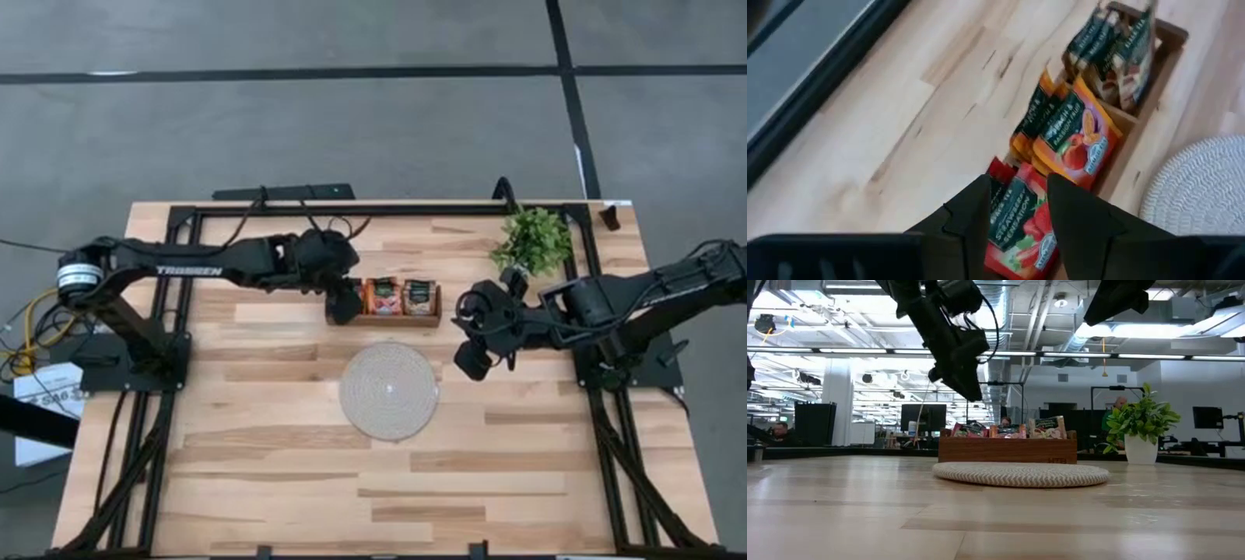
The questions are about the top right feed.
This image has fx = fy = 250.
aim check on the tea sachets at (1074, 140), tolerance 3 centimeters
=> No
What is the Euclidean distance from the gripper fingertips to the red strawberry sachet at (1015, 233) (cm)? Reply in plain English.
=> Distance from the claw tips to the red strawberry sachet at (1015, 233) is estimated at 6.3 centimeters.
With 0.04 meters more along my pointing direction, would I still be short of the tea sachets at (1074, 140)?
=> Yes
